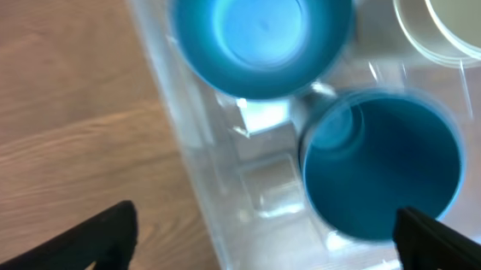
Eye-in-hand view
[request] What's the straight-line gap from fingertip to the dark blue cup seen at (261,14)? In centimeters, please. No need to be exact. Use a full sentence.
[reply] Right now, the dark blue cup seen at (261,14) is 26 centimeters from the gripper tips.
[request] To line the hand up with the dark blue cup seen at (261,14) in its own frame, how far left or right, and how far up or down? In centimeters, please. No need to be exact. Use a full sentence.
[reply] It's 1 centimeter to the left and 4 centimeters up in the gripper's frame.
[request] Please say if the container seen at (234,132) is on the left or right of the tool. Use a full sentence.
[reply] With the gripper as reference, the container seen at (234,132) sits to the left.
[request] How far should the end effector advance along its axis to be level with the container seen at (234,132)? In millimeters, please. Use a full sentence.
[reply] The approach-axis offset between the TCP and the container seen at (234,132) is 246 millimeters.
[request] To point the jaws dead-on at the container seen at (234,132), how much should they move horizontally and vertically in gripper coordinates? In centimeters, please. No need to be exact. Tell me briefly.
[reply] Move the gripper 4 centimeters left and 11 centimeters down.
